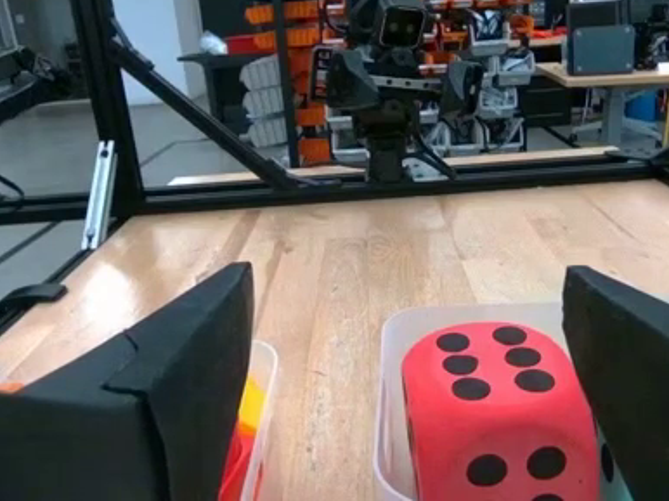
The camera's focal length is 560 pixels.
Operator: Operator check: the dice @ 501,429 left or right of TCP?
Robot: right
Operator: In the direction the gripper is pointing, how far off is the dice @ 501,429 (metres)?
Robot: 0.083
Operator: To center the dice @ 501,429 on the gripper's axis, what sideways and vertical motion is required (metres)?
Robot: right by 0.047 / down by 0.115
